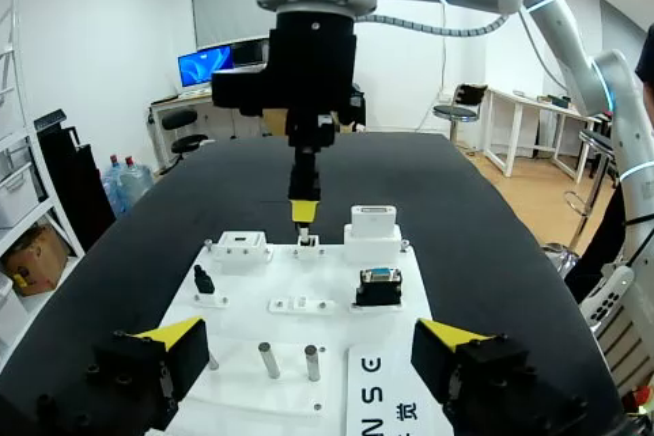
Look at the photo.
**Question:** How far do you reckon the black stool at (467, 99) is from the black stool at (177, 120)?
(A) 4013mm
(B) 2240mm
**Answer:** B

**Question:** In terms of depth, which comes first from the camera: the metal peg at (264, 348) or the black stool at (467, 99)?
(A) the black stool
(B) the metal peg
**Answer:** B

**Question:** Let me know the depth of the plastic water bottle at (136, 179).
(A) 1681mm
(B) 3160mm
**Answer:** A

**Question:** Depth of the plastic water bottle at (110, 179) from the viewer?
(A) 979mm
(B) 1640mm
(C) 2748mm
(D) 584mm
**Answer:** B

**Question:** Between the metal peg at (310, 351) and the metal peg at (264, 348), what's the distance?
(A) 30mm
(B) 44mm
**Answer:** A

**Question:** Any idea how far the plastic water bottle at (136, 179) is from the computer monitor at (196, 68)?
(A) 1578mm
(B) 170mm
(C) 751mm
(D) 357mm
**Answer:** A

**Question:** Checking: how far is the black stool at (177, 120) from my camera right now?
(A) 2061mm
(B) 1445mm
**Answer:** A

